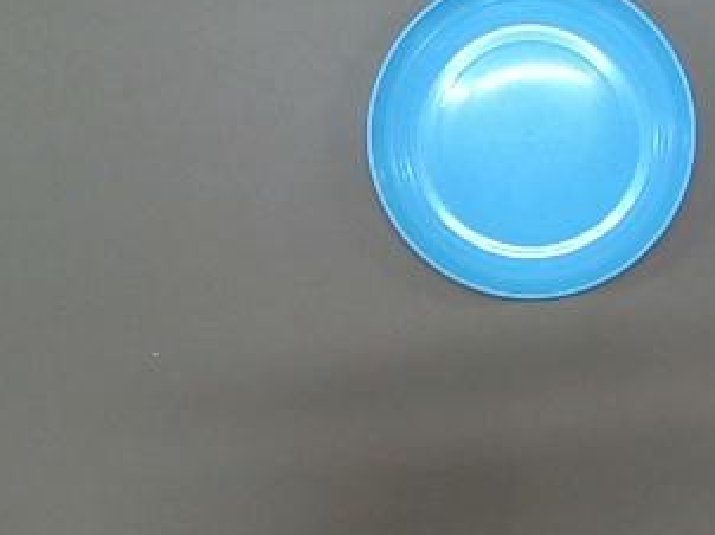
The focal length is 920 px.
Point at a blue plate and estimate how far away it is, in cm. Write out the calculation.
Position in the image: (533, 102)
Edge pixels: (368, 133), (694, 133)
Span in pixels = 694 - 368 = 326 px
Real span ≈ 19.8 cm
Distance = focal length * real span / span in pixels = 920 * 19.8 / 326 = 55.9 cm
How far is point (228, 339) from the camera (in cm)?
58.9
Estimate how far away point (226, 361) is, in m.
0.591
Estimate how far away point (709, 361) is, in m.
0.591
